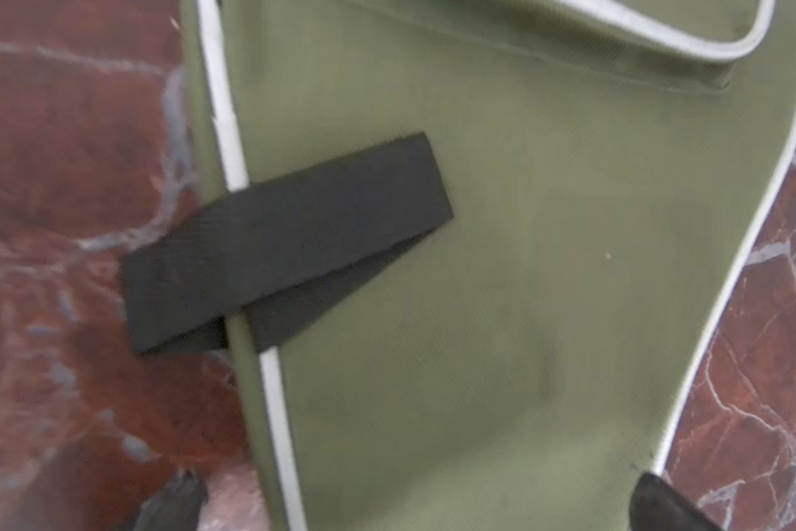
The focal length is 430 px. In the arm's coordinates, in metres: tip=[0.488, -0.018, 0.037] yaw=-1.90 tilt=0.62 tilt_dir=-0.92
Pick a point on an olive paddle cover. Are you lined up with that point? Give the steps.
Olive paddle cover: pixel (508, 257)
Spot straight below the gripper: (384, 453)
Error right in the image ≈ 0.036 m
Error up in the image ≈ 0.049 m
Image right, in the arm's axes = (cos(yaw), sin(yaw)) = (cos(-1.90), sin(-1.90)) = (-0.323, -0.946)
Image up, in the arm's axes = (-sin(yaw), cos(yaw)) = (0.946, -0.323)
Move = error right × image right + error up × image up = 0.036 × (-0.323, -0.946) + 0.049 × (0.946, -0.323) = (0.035, -0.050) m
New position = tip + move = (0.488, -0.018) + (0.035, -0.050) = (0.523, -0.068) m
Length of the move = √(0.035² + (-0.050)²) = 0.061 m
Lined up (within 0.02 m)? 0.061 ≥ 0.02, so no
